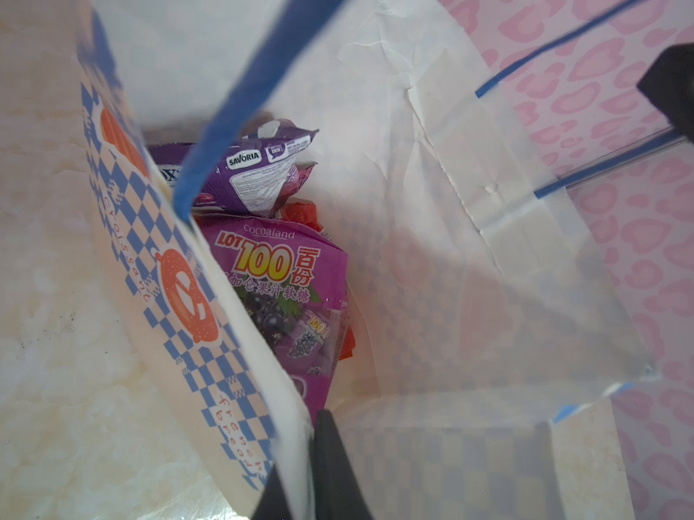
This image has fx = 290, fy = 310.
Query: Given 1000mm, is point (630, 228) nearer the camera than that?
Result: yes
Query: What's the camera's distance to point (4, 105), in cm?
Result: approx. 24.5cm
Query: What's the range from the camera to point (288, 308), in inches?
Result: approx. 8.8in
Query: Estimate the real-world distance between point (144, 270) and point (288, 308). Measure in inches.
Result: approx. 4.9in
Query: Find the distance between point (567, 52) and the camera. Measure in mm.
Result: approx. 542mm
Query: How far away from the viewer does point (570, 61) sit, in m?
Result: approx. 0.557m
